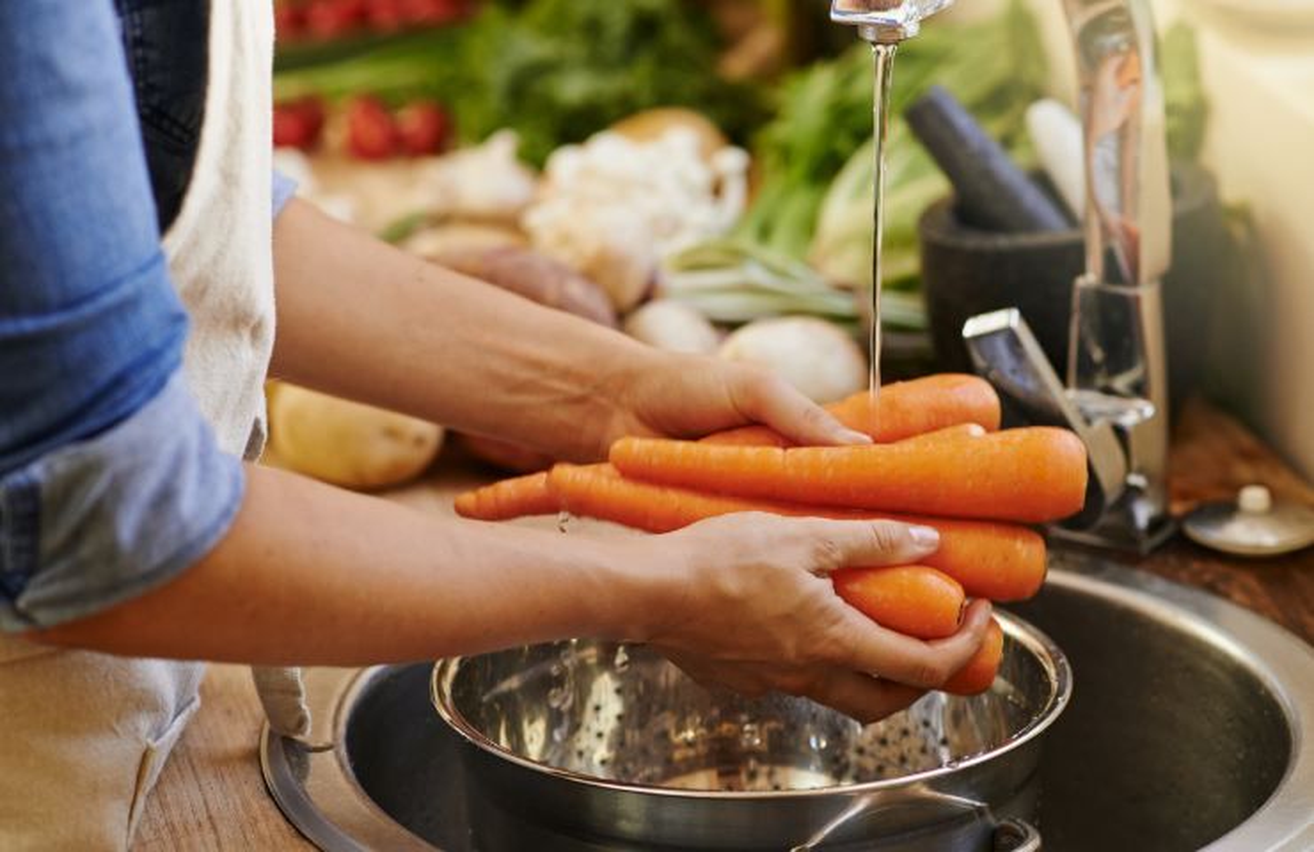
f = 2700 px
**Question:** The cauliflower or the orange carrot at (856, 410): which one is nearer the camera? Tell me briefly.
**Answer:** Looks like the orange carrot.

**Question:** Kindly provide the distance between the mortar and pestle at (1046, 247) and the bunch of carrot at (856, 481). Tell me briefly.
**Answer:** Estimated: 0.26 m.

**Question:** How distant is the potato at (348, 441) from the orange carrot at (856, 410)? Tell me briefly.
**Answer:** Just about 0.34 m.

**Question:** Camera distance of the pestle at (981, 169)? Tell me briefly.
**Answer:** 1.33 m, roughly.

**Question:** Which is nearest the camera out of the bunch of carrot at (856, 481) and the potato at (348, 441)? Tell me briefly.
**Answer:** the bunch of carrot

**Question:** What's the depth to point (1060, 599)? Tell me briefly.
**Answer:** 1.21 m or so.

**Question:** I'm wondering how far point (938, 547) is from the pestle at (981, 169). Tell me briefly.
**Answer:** Around 0.32 m, point to point.

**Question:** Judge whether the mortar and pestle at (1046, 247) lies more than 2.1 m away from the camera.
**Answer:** No.

